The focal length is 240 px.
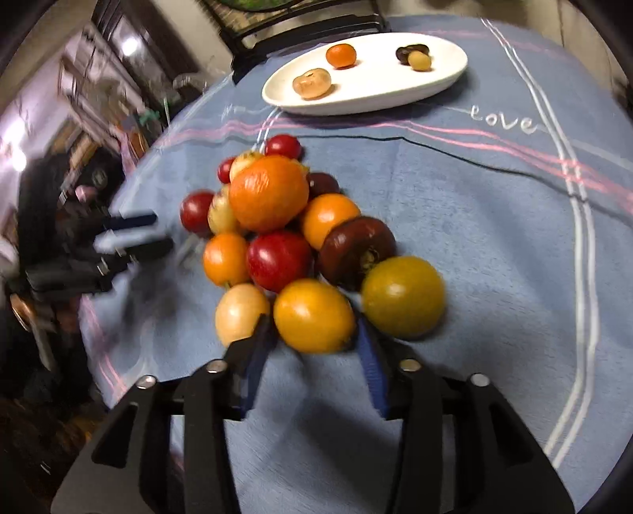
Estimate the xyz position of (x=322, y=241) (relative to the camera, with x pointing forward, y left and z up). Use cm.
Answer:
(13.1, -0.5, 0.9)

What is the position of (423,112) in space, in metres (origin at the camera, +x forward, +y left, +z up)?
(0.174, -0.099, 0.131)

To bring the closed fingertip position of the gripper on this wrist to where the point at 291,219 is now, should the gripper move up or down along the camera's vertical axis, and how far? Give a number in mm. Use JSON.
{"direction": "up", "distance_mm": 58}

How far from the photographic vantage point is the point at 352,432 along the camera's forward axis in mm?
99

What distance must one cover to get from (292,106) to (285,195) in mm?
132

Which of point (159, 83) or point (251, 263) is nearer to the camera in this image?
point (251, 263)

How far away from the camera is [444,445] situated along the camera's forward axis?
7.8cm

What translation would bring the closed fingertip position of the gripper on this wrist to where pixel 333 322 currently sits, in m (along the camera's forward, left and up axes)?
(-0.023, -0.008, 0.008)

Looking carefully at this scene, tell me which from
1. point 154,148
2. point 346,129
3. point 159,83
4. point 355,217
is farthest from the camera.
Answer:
point 159,83

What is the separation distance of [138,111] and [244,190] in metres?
2.20

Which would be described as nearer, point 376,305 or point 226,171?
point 376,305

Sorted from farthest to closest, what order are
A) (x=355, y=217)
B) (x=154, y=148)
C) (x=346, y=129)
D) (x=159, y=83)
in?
(x=159, y=83) > (x=154, y=148) > (x=346, y=129) > (x=355, y=217)

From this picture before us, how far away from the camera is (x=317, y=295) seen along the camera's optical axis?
0.11m

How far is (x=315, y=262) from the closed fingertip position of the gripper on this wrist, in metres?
0.04

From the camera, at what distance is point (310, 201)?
0.465ft

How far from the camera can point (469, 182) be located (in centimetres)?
12.9

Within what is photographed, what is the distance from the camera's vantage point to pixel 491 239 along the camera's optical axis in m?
0.11

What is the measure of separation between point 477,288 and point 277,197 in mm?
114

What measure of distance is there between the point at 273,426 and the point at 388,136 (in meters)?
0.22

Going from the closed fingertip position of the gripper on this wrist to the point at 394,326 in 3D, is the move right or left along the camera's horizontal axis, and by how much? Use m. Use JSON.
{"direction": "right", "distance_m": 0.033}

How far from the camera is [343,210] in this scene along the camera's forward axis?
12.9 cm

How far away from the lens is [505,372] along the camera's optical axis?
0.267 ft

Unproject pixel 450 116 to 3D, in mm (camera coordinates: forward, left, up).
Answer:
(161, -119, 124)

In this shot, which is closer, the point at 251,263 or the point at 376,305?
the point at 376,305

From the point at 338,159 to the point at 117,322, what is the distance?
297 millimetres

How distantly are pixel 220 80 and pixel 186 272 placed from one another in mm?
574

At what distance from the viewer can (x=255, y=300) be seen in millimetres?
127
